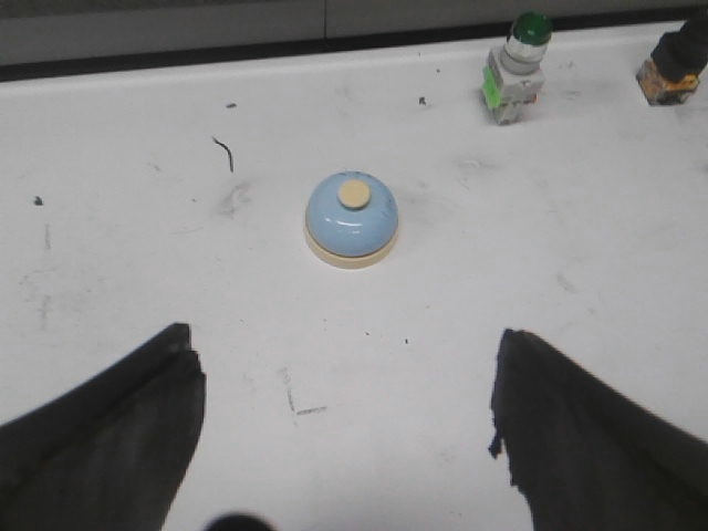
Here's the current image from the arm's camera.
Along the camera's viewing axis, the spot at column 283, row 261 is 356 mm out.
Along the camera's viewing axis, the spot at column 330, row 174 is 389 mm out.
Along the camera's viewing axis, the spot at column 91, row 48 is 409 mm out.
